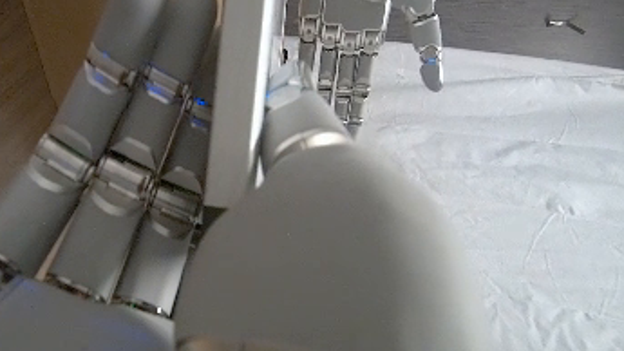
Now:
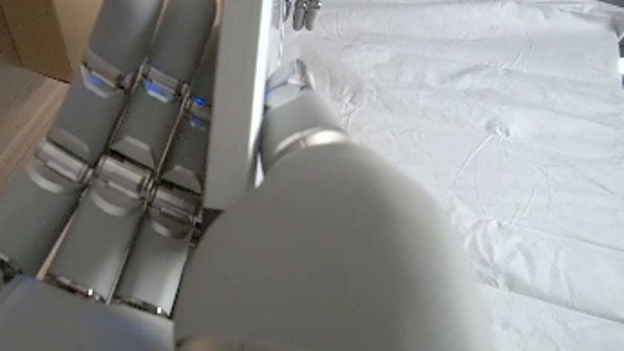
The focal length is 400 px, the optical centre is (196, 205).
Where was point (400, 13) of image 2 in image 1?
[431, 93]
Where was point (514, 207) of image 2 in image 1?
[599, 294]
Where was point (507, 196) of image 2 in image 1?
[588, 282]
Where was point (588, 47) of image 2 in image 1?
out of view
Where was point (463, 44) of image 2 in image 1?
[503, 120]
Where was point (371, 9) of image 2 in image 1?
[401, 91]
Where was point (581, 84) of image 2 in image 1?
out of view
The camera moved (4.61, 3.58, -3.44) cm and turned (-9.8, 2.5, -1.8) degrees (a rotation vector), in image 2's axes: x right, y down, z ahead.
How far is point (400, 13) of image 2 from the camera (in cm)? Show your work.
In image 1: (431, 93)
Lens distortion: small, but non-square pixels can throw off triangulation
Depth by eye ≈ 103.9 cm
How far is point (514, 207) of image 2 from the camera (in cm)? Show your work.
In image 1: (599, 294)
Lens distortion: small, but non-square pixels can throw off triangulation
Depth by eye ≈ 73.1 cm
